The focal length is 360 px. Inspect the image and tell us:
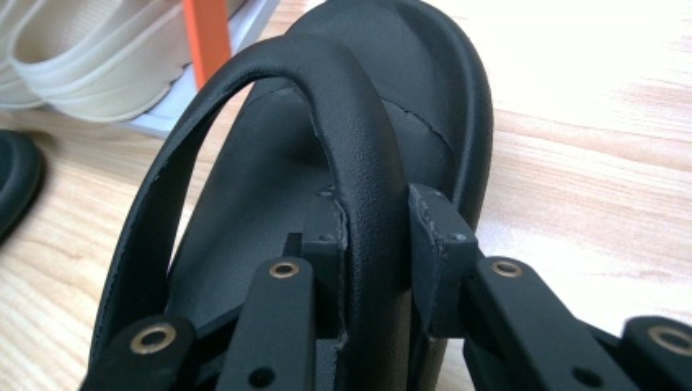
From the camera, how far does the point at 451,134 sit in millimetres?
125

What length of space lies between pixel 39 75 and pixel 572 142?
30.1 centimetres

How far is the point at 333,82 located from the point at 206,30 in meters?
0.17

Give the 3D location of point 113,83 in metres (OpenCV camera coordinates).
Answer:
(-0.142, -0.068, 0.216)

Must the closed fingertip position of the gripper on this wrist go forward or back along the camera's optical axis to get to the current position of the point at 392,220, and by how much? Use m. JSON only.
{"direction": "back", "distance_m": 0.027}

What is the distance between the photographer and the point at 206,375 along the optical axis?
0.197 ft

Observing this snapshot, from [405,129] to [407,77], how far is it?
29 millimetres

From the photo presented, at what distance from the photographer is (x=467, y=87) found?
128mm

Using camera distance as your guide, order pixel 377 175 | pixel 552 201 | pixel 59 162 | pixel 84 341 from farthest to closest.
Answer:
pixel 59 162 → pixel 84 341 → pixel 552 201 → pixel 377 175

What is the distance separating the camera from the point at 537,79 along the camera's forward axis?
205 mm

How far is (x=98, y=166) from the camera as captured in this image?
0.25 m

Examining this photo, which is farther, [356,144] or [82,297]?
[82,297]

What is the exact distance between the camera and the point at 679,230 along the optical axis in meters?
0.16

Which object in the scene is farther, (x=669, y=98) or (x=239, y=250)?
(x=669, y=98)

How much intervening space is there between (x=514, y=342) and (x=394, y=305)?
0.03 metres

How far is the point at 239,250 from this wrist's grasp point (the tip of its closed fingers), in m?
0.05

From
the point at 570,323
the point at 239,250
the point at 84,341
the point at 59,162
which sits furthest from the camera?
the point at 59,162

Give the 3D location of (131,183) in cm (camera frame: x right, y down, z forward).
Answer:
(-14.3, -0.8, 23.6)

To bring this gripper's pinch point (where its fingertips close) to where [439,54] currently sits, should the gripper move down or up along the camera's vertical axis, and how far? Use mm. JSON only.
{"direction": "up", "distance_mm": 64}

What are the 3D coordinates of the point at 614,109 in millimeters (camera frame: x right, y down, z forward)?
(144, -46, 188)

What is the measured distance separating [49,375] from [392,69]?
0.24m

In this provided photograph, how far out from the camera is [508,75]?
0.690 ft

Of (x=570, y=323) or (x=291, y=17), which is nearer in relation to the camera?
(x=570, y=323)

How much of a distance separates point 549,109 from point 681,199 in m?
0.07

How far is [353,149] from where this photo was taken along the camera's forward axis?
8.6 cm

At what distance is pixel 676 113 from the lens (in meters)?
0.18

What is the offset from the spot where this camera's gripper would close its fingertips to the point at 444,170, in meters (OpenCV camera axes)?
(0.025, -0.015, 0.009)
